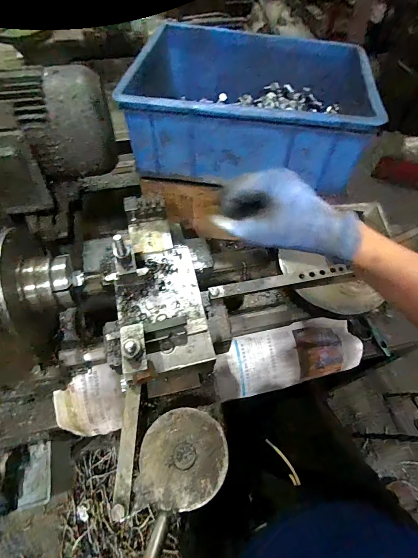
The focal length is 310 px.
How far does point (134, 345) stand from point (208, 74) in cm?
60.2

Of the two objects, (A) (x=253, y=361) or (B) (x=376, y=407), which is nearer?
(A) (x=253, y=361)

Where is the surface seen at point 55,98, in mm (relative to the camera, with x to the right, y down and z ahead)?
(-260, -307, 520)

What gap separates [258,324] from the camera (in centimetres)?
48.8

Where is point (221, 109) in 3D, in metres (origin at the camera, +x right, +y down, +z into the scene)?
(0.018, -0.247, 0.447)

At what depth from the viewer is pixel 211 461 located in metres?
0.345

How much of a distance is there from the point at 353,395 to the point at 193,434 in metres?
1.067

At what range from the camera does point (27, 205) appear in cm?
53.3

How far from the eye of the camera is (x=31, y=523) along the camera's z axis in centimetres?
100.0

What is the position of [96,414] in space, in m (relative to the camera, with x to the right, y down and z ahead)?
(-0.193, 0.231, 0.522)

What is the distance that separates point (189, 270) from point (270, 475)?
33.7cm

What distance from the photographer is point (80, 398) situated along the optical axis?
0.522 metres

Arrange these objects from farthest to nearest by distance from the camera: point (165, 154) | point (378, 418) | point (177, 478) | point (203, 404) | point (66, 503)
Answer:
point (378, 418)
point (66, 503)
point (165, 154)
point (203, 404)
point (177, 478)

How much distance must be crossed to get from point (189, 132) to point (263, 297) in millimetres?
297

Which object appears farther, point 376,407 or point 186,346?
point 376,407

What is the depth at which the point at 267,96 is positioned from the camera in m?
0.653

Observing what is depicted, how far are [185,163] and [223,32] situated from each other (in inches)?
11.37

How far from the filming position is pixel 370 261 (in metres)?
0.281

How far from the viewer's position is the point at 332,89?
636mm

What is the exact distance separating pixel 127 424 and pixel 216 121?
1.423 ft

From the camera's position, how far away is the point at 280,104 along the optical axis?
618mm

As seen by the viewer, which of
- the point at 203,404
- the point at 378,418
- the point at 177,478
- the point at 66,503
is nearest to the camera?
the point at 177,478

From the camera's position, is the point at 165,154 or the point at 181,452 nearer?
the point at 181,452
